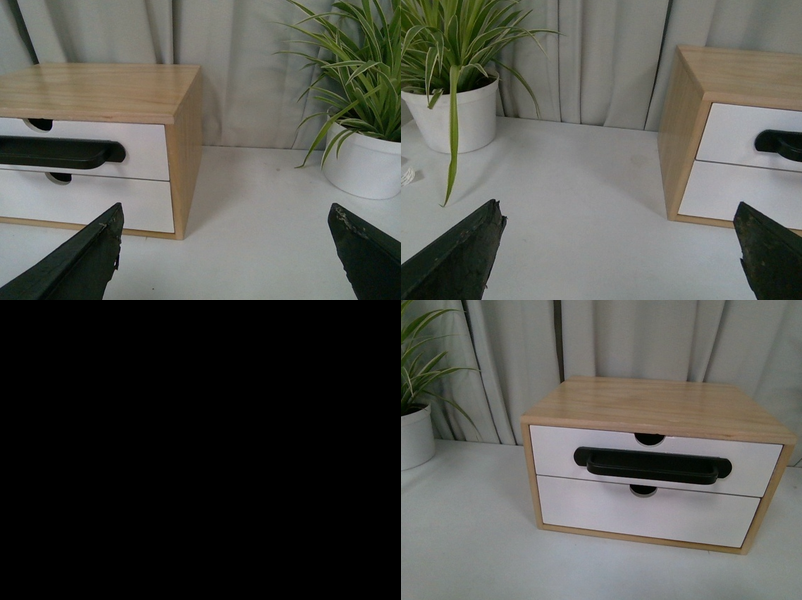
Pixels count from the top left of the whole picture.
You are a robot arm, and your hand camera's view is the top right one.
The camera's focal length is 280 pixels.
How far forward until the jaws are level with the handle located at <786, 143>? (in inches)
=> 8.3 inches
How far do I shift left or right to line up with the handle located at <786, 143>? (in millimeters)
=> 222 millimeters to the right
